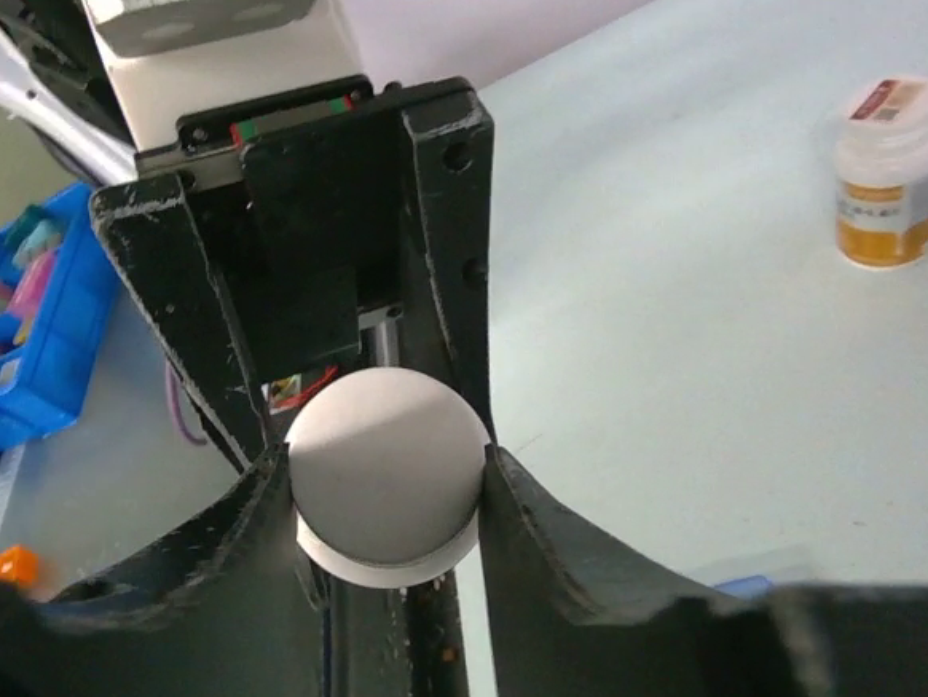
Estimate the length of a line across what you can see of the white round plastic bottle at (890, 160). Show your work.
Physical size ≈ 10.5 cm
Endpoints: (878, 267), (901, 77)
Apparent size = √((901 − 878)² + (267 − 77)²) = 191 px
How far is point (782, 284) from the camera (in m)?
0.426
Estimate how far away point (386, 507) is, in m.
0.130
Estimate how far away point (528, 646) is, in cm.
8.3
